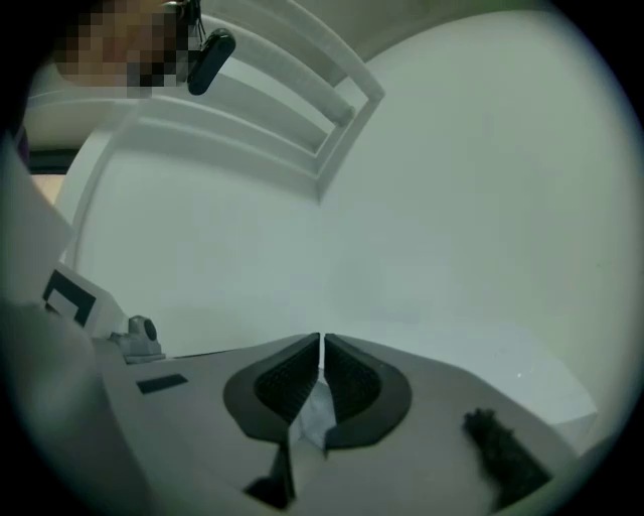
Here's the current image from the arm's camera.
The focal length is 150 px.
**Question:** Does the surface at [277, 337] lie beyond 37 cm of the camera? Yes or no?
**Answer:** Yes

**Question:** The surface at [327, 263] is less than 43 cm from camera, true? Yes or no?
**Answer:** No

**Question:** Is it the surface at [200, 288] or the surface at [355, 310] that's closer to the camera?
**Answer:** Pretty sure it's the surface at [200, 288].

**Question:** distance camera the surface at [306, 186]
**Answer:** Around 75 cm.

